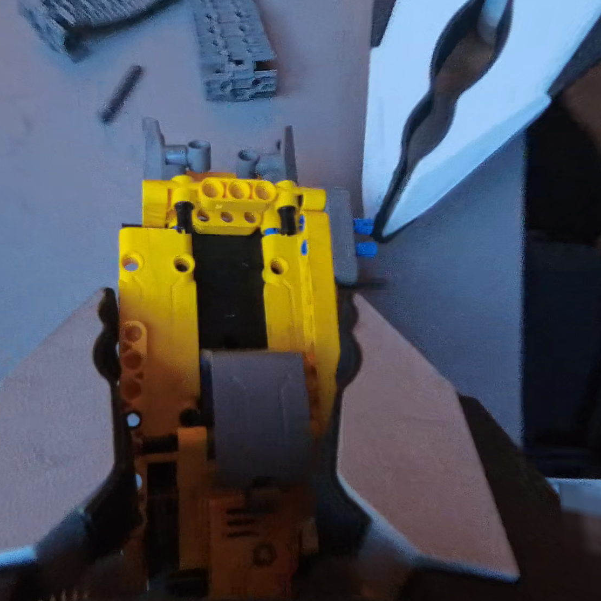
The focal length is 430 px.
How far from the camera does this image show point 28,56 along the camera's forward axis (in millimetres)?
227

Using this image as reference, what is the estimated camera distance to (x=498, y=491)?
2.95 inches

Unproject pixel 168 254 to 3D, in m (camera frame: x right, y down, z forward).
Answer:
(-0.041, -0.013, 0.126)

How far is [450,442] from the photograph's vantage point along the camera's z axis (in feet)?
0.272

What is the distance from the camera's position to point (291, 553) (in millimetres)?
108

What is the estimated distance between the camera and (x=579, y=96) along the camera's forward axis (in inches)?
55.79

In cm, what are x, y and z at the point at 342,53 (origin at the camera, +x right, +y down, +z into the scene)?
(1.9, -14.1, 27.2)

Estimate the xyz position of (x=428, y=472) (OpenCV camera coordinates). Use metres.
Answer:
(0.020, 0.030, 0.076)

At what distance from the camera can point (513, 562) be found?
2.53 inches

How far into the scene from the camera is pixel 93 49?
238 mm

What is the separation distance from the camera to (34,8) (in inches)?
8.66

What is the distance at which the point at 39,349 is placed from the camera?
9.2 cm
